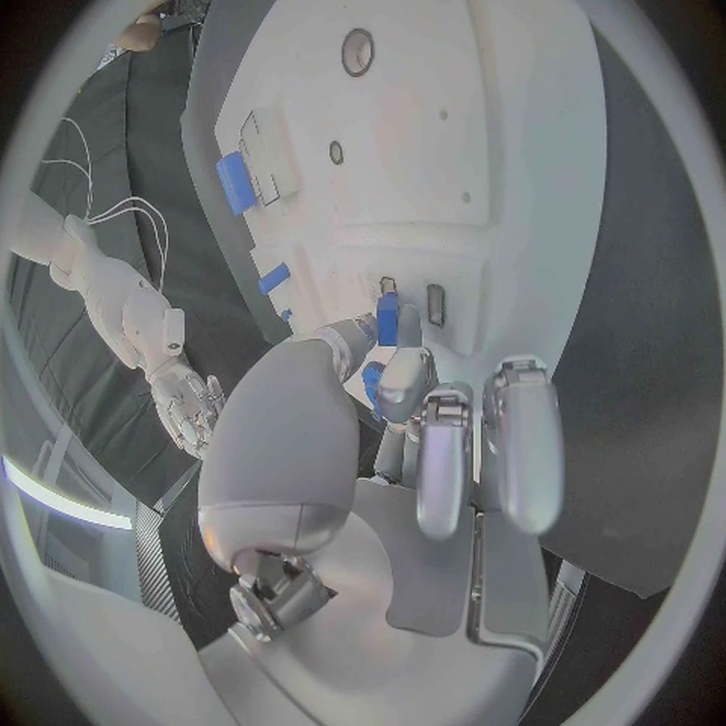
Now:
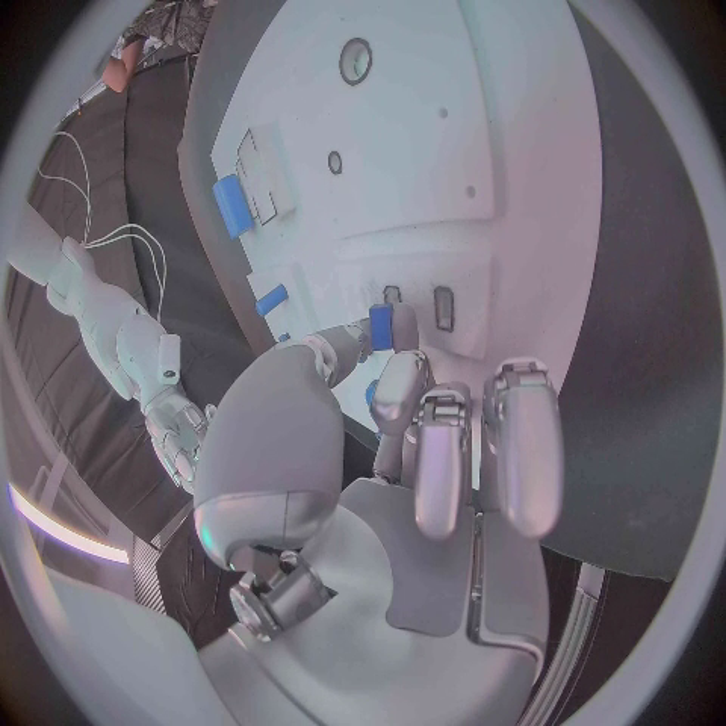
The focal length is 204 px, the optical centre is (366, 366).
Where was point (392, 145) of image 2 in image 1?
[392, 142]
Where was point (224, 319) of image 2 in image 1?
[227, 289]
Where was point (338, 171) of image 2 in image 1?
[339, 161]
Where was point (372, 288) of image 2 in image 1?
[370, 276]
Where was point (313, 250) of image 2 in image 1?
[315, 233]
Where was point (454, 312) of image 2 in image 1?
[445, 309]
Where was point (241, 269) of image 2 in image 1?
[244, 245]
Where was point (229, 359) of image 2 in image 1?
[231, 328]
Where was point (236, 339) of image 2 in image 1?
[239, 309]
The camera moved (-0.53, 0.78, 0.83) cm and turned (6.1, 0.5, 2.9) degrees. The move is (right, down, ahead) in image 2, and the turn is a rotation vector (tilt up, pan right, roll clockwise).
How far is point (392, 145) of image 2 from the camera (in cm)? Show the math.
Match in image 1: (392, 142)
Lens distortion: too large to triangulate
Estimated depth ≈ 8.2 cm
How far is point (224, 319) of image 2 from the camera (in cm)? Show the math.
Match in image 1: (227, 289)
Lens distortion: too large to triangulate
Estimated depth ≈ 90.8 cm
